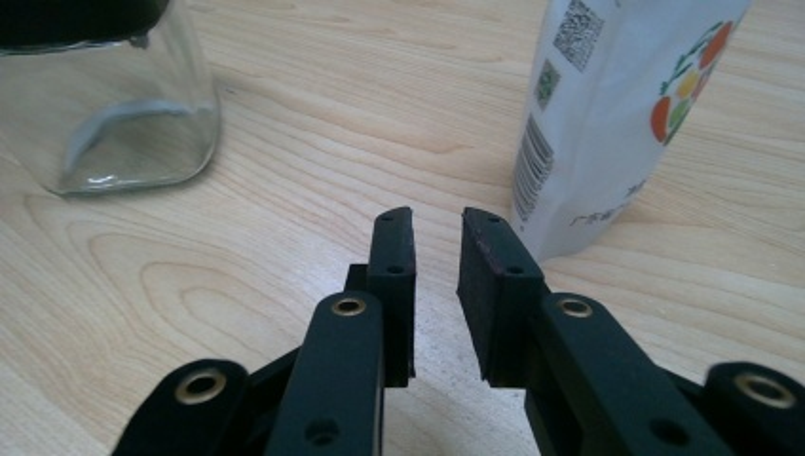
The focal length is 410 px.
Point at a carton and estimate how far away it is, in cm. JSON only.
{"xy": [616, 114], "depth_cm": 11.2}
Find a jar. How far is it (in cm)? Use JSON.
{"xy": [105, 105], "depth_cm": 14.9}
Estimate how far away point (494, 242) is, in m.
0.084
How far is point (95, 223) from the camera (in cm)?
16.8
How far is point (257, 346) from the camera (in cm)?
13.3
